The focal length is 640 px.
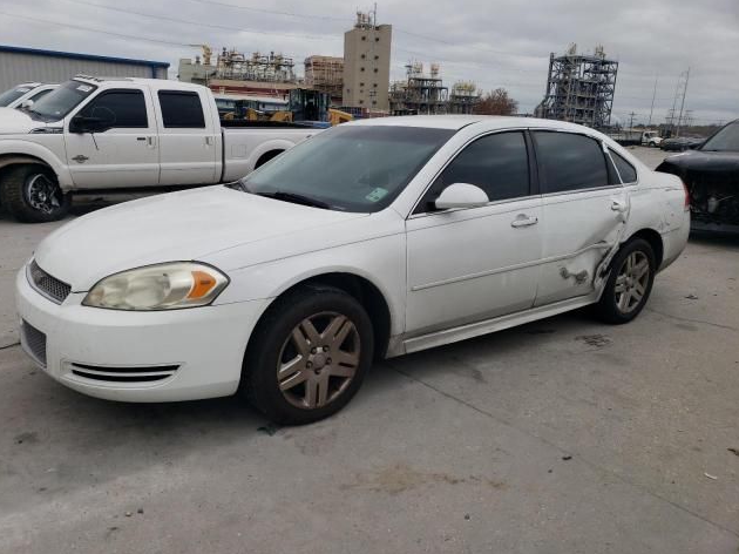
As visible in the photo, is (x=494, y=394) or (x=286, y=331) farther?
(x=494, y=394)

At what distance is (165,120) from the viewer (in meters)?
9.12

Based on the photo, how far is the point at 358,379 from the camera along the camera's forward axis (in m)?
3.41

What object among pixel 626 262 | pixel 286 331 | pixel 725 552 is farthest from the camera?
pixel 626 262

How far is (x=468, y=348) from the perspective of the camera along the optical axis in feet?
14.5

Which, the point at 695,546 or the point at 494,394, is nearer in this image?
the point at 695,546

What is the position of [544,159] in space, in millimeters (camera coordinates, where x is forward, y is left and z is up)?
(4336, -1182, 795)

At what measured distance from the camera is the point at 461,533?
97.6 inches

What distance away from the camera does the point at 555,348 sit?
450 centimetres

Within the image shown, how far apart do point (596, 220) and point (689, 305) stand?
189 centimetres

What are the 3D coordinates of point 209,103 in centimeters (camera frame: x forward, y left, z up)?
(956, 238, 257)

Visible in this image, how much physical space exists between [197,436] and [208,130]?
7173 mm

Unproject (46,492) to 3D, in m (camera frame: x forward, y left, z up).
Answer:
(2.62, 1.32, -0.88)

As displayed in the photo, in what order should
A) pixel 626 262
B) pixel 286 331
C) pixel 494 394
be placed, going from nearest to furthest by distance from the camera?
pixel 286 331 → pixel 494 394 → pixel 626 262

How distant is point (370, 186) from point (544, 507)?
1.96m

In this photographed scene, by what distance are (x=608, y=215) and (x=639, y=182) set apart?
63 centimetres

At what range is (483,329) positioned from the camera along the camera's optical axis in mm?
4008

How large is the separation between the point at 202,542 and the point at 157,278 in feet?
3.69

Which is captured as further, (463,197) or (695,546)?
(463,197)

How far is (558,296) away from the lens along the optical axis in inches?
173

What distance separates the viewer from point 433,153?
148 inches

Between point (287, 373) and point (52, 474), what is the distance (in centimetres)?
109

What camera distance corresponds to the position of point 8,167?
27.4ft
